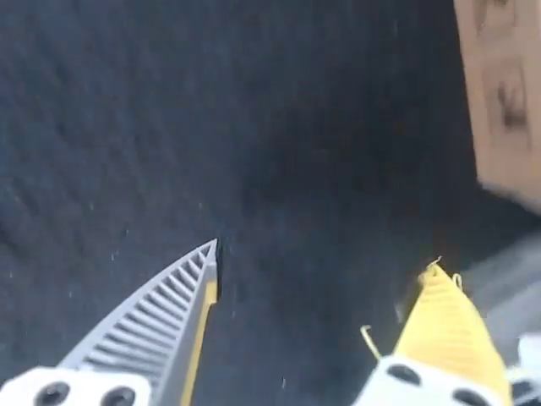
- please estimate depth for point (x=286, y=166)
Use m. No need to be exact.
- 0.14 m.
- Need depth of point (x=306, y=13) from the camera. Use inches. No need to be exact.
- Roughly 5 in.
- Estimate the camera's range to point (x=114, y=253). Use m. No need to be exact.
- About 0.16 m from the camera.
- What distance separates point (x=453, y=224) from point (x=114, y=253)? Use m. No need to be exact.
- About 0.13 m.
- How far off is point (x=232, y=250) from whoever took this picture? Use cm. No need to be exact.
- Point (x=232, y=250) sits about 15 cm away.
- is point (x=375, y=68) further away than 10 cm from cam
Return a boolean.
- True
